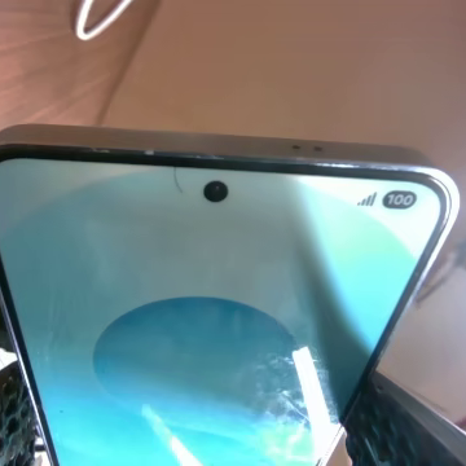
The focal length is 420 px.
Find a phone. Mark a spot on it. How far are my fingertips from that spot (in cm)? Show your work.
Where the fingertips would meet: at (189, 382), depth ~ 9.5 cm
Phone: at (211, 259), depth ~ 6.9 cm
Forward = object depth - fingertip depth = 6.9 - 9.5 = -2.6 cm
Right of the fingertips ~ 0.4 cm
Down from the fingertips ~ -3.0 cm
Distance = sqrt(forward**2 + right**2 + down**2) = sqrt((-2.6)**2 + 0.4**2 + (-3.0)**2) = 4.0 cm
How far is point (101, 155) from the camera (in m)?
0.060
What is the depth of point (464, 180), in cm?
81.5
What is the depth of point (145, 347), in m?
0.081
